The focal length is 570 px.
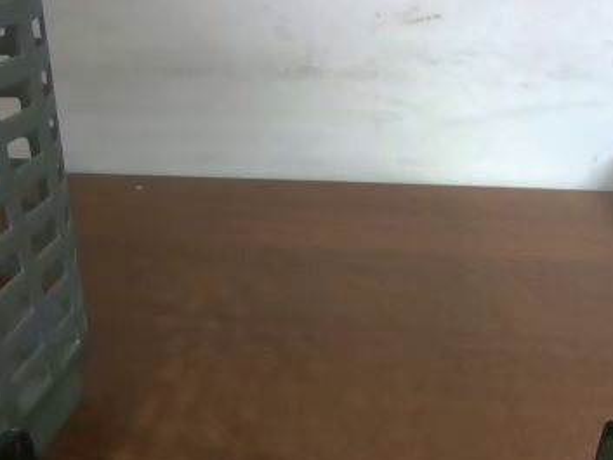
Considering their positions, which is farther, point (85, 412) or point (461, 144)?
point (461, 144)

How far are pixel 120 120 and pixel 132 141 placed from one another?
2.8 centimetres

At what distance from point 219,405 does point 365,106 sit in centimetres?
37.6

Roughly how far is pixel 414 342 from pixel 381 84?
311 mm

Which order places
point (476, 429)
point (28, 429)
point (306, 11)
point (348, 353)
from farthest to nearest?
1. point (306, 11)
2. point (348, 353)
3. point (476, 429)
4. point (28, 429)

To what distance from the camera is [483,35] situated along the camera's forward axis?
1.802 feet

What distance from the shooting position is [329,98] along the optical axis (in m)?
0.61

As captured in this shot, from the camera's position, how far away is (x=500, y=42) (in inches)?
21.56

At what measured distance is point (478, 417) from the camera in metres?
0.32

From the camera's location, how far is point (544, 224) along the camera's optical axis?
52.4cm

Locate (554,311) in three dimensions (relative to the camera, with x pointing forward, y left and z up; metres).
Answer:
(0.405, -0.182, -0.060)

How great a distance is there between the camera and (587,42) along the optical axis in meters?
0.53

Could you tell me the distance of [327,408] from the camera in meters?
0.33

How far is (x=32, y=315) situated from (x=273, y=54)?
41.4 cm

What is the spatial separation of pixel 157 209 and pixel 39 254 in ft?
1.08

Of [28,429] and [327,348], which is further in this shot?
[327,348]

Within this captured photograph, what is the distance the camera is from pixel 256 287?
1.503 feet

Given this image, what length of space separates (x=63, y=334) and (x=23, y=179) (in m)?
0.10

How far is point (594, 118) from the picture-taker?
0.56 m

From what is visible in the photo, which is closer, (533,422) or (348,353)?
(533,422)

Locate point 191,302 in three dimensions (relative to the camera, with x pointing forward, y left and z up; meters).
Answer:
(0.445, 0.090, -0.058)

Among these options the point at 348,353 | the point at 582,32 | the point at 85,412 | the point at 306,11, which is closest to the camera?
the point at 85,412

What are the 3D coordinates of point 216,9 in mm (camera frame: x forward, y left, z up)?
(600, 94, 229)
